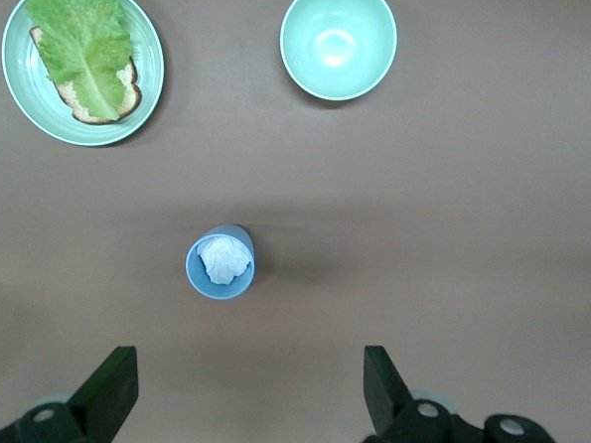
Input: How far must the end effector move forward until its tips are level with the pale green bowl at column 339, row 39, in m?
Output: 0.340 metres
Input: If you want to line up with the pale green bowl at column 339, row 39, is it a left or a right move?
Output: right
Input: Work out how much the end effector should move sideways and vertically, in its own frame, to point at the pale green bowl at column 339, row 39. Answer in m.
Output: right by 0.089 metres / up by 0.247 metres
